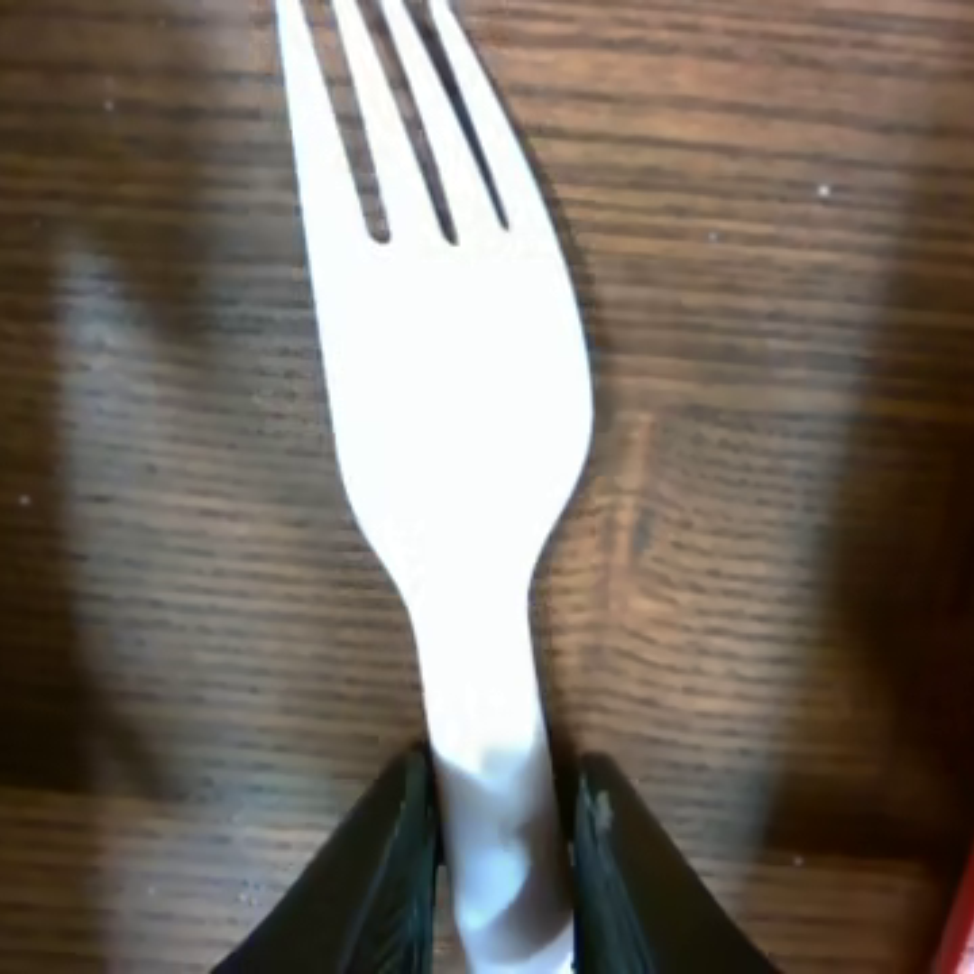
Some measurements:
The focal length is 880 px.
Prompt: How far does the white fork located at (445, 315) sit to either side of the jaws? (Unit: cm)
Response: Best guess: 0.5 centimeters to the left.

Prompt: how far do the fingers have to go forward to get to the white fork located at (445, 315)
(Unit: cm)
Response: 1.4 centimeters along the approach axis.

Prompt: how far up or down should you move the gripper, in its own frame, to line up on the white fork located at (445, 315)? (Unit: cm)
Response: Roughly 5.0 centimeters up.

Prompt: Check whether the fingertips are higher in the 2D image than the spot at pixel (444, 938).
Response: Yes.

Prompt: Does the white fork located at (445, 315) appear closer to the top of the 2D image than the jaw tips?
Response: Yes.

